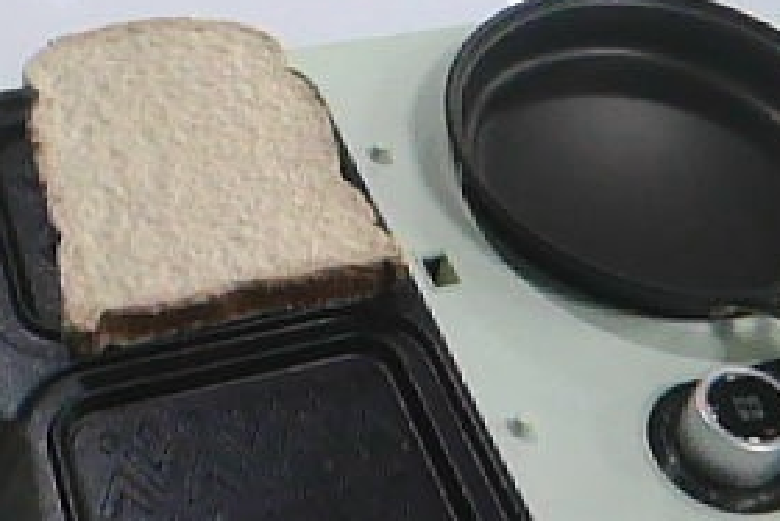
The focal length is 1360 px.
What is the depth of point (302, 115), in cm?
47.8
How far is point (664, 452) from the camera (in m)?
0.42
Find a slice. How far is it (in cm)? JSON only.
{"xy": [204, 207], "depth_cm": 44.0}
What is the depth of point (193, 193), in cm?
44.4
